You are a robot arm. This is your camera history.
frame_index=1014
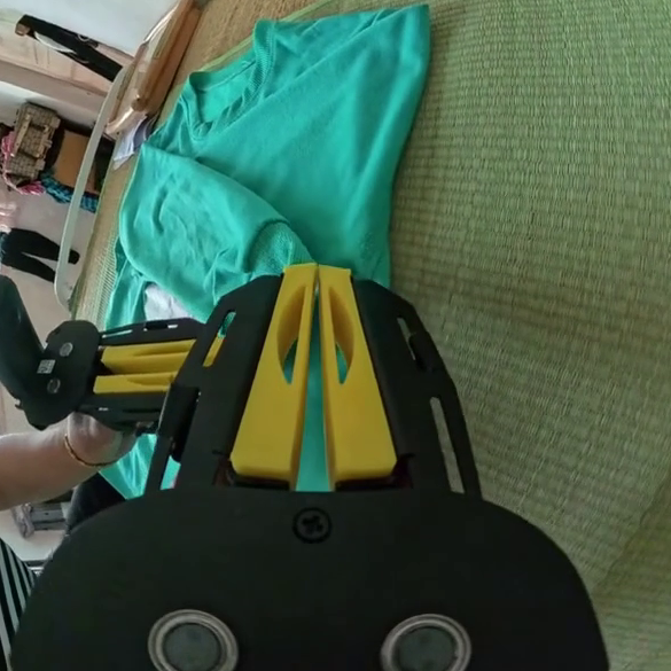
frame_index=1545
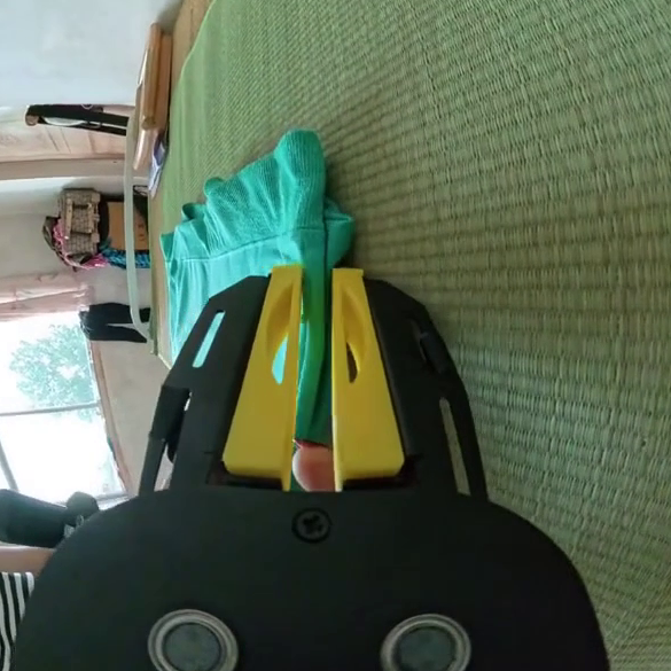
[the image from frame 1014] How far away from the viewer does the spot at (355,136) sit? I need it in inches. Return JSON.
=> {"value_in": 8.7}
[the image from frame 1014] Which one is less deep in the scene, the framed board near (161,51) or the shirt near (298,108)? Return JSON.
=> {"value": "shirt"}
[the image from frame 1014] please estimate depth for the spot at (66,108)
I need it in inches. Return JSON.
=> {"value_in": 52.4}
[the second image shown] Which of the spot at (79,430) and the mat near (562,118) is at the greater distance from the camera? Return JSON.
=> {"value": "spot at (79,430)"}
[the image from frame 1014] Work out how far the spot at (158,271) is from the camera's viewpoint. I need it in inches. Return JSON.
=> {"value_in": 16.9}
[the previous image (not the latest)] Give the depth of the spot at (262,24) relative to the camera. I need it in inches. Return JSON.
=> {"value_in": 10.3}
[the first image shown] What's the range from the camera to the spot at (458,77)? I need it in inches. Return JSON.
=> {"value_in": 7.1}
